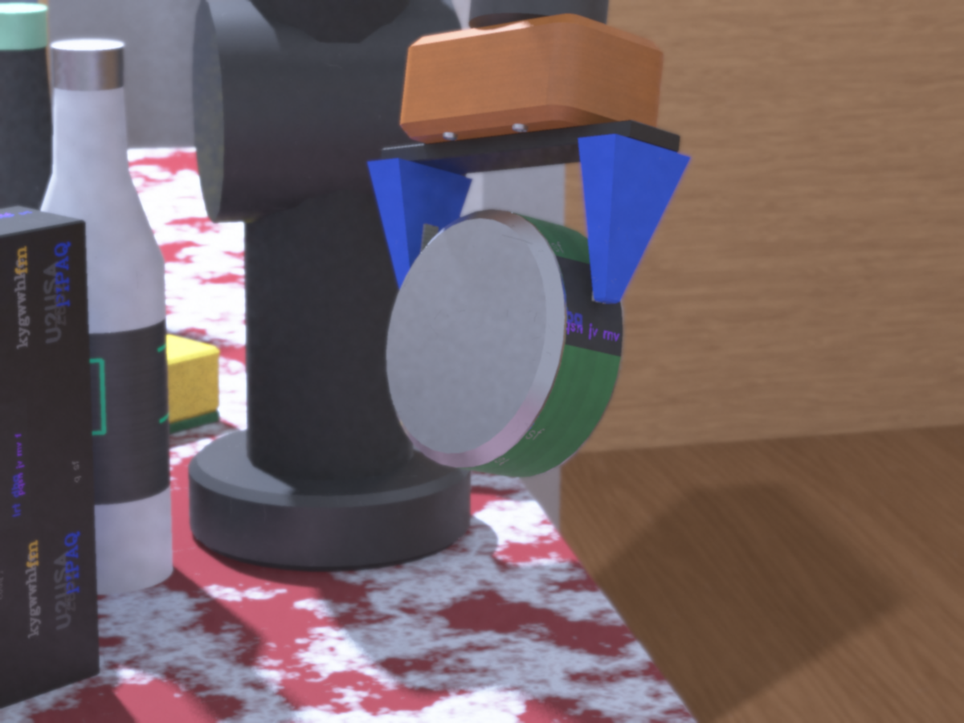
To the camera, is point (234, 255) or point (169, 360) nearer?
point (169, 360)

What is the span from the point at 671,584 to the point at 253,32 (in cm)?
268.0

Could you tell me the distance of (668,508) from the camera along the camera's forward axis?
159.47 inches

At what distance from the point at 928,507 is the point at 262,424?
9.937 feet

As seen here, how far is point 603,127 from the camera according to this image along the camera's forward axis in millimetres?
810

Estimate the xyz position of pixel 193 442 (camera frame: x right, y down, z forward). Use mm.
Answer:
(-148, 41, 1326)

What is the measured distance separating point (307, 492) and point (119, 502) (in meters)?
0.08

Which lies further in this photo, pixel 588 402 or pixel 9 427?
pixel 9 427

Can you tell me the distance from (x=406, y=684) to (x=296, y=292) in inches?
8.04

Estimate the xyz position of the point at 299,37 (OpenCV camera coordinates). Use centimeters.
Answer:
(-7.8, -13.8, 109.8)

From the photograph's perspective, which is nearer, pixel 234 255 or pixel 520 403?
pixel 520 403

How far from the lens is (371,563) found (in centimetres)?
113.2

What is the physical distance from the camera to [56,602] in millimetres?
989

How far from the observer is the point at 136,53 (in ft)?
12.99

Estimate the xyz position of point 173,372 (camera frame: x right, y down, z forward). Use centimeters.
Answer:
(-15.9, 0.6, 133.1)

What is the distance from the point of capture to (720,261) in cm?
433.0

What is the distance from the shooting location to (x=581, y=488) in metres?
4.15

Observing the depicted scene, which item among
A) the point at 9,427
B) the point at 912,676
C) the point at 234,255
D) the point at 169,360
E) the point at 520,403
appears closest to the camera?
the point at 520,403

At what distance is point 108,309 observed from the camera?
1073mm

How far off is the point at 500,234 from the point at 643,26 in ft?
11.18

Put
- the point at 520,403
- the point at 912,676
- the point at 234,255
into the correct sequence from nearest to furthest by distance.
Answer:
the point at 520,403, the point at 234,255, the point at 912,676

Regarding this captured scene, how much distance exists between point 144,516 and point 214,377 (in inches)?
10.12

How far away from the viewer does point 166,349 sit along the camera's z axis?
3.627 feet
